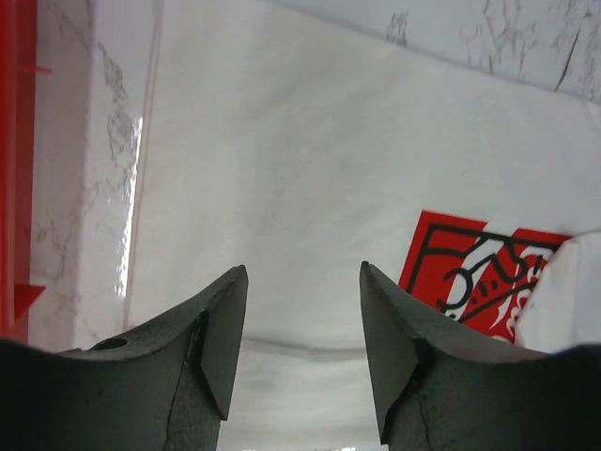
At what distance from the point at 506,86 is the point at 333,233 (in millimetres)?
184

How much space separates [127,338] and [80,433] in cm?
3.3

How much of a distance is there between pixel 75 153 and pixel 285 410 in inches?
11.11

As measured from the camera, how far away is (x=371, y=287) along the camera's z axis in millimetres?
123

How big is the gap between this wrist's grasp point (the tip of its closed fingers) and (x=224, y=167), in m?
0.145

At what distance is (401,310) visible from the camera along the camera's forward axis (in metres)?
0.096

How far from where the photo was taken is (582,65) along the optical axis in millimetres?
305

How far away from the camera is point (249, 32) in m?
0.243

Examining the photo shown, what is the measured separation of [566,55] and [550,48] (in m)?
0.018

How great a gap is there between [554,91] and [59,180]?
0.390 meters

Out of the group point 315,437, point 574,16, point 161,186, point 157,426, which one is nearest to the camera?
point 157,426

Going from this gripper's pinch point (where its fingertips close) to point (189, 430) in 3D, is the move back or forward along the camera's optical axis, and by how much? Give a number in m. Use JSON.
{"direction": "back", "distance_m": 0.072}

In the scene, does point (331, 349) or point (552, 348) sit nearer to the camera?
point (331, 349)

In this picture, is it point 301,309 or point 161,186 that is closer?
point 161,186

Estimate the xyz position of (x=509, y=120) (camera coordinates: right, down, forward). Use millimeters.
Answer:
(171, -89, 306)

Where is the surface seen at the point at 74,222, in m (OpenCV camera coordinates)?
(-0.162, -0.004, 0.256)

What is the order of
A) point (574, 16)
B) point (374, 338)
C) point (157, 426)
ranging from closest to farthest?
point (157, 426)
point (374, 338)
point (574, 16)

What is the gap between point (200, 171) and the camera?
0.867ft

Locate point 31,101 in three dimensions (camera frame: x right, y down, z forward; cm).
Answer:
(-16.9, -7.7, 22.4)

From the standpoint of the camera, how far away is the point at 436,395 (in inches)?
2.46

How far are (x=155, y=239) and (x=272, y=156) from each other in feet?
0.349

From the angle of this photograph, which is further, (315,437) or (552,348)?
(552,348)

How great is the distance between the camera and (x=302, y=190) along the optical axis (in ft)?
0.937

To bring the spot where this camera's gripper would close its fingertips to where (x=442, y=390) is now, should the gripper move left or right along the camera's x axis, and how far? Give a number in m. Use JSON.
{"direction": "right", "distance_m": 0.024}

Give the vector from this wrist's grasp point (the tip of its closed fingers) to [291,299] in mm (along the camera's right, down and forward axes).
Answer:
(-10, 43, 165)

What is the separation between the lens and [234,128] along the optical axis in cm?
26.0

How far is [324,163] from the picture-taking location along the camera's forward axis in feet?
0.927
